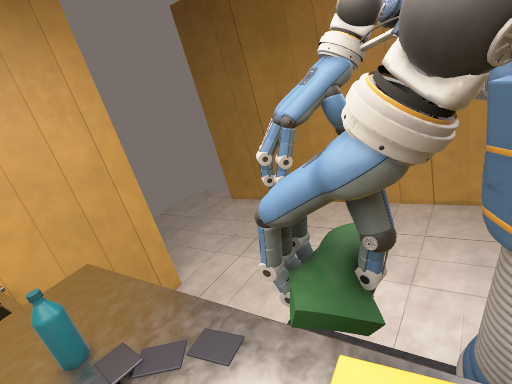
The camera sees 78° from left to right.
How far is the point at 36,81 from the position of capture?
191.4cm

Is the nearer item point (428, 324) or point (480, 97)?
point (480, 97)

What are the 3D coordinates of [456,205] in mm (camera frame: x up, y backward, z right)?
(-121, -2812, 1795)

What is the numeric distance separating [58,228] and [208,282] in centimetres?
125.0

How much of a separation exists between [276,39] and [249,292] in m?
2.35

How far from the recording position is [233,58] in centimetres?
339.4

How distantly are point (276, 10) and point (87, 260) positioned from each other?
8.709ft

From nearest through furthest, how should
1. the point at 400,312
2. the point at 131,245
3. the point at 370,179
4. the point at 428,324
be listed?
the point at 370,179 < the point at 428,324 < the point at 400,312 < the point at 131,245

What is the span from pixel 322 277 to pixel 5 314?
76.55 inches

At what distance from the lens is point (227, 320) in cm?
101.0

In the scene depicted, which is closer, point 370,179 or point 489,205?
point 370,179

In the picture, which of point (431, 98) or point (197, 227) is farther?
point (197, 227)

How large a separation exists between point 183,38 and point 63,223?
2579mm

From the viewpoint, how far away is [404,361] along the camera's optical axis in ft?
2.41

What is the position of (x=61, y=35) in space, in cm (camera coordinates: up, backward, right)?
(100.8, -202.3, -125.3)

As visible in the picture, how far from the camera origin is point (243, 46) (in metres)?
3.27

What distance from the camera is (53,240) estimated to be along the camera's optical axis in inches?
78.55

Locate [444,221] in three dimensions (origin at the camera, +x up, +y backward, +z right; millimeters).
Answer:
(-248, -2644, 1587)

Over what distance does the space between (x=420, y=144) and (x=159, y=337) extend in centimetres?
103.7

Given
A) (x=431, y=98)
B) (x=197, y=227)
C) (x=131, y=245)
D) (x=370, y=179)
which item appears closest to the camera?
(x=431, y=98)

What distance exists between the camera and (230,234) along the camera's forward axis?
3.45 m

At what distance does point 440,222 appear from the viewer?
2646 millimetres

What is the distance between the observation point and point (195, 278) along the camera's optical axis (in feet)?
9.35
